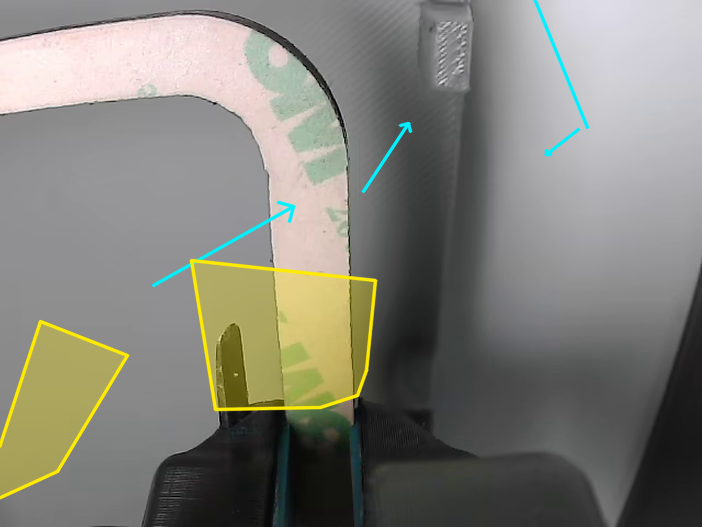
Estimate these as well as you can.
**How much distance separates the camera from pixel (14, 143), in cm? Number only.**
16.0

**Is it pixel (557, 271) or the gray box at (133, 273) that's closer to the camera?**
gray box at (133, 273)

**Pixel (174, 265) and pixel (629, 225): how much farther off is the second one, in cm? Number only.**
3.0

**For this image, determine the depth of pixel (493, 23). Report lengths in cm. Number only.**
17.8

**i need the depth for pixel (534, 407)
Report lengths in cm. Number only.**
23.4

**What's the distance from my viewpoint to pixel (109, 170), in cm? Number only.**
16.1

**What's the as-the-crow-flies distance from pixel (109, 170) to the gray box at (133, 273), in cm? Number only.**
2.6

